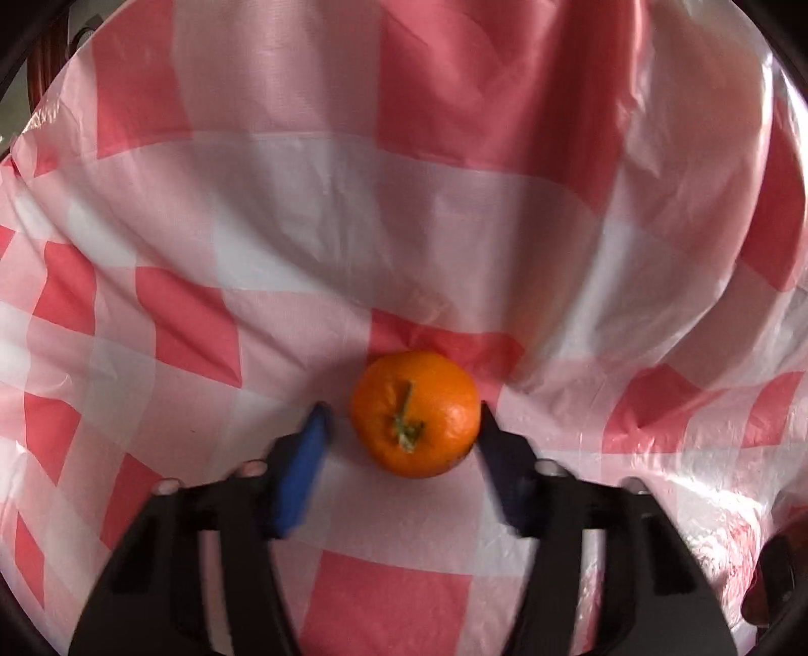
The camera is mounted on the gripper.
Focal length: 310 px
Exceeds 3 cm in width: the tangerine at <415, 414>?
Yes
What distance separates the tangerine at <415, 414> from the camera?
Approx. 8.8 cm
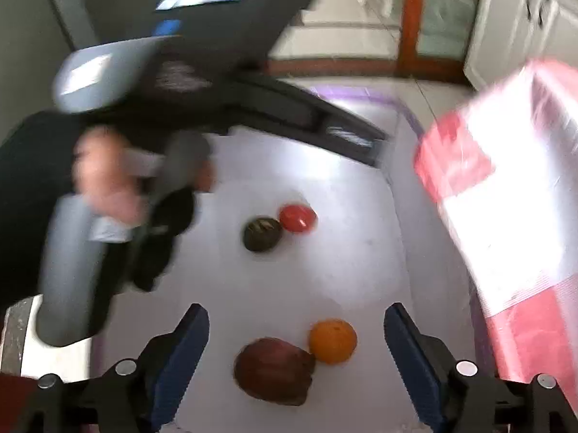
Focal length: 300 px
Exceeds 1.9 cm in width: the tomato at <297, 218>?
Yes
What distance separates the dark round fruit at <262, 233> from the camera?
Approx. 31.9 cm
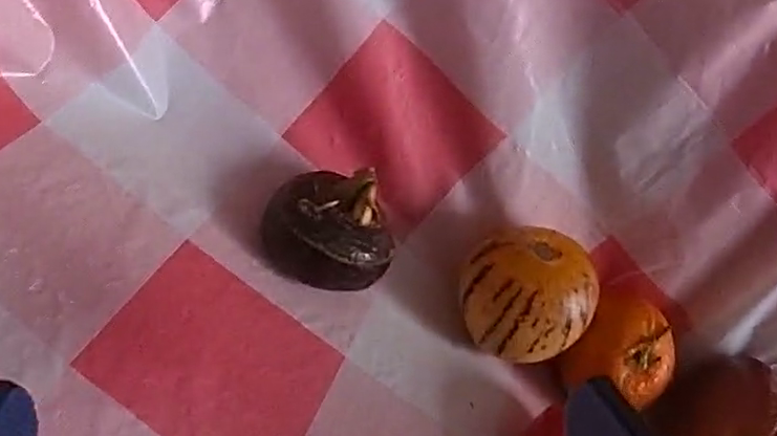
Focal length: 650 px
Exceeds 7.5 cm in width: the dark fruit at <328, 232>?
No
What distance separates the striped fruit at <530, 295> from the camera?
Approx. 18.6 cm
